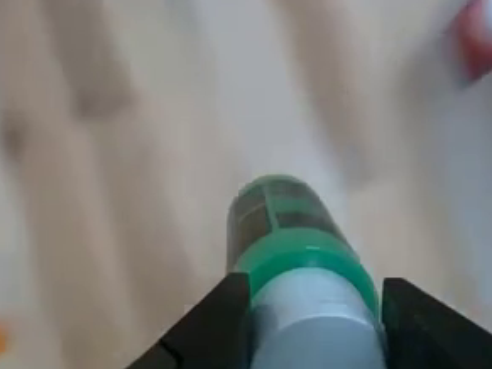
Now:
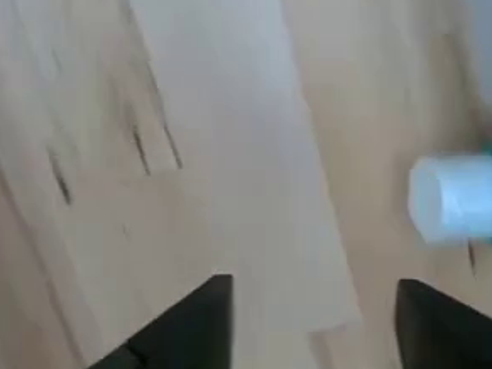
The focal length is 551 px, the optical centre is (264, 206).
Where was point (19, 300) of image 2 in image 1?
out of view
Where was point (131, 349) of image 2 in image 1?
on the gripper
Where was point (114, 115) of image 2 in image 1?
hidden
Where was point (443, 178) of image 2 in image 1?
hidden
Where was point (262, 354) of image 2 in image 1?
out of view
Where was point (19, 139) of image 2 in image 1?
hidden
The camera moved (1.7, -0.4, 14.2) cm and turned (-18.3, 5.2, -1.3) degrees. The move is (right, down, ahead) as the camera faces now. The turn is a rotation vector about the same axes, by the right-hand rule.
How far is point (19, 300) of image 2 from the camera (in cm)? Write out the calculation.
In image 1: out of view, so can't triangulate
Estimated depth ≈ 17.9 cm
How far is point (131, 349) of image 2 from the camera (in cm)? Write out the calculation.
In image 1: it moves with the camera, so can't triangulate
Estimated depth ≈ 7.3 cm
